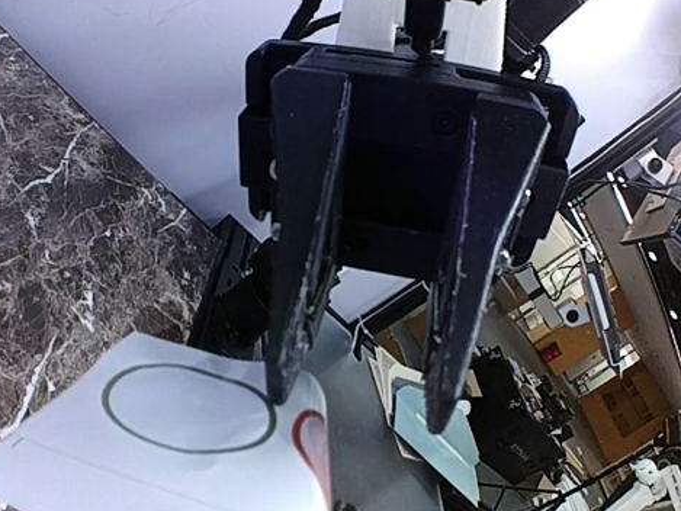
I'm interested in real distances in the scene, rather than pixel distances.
Measured point to point, point 588,402 and point 623,414 are 0.48 m apart.
The Euclidean distance from point 80,305 to point 654,352 measures 6.61 m.
Of the two, point 580,166 and point 80,305, the one nearest the camera is point 80,305.
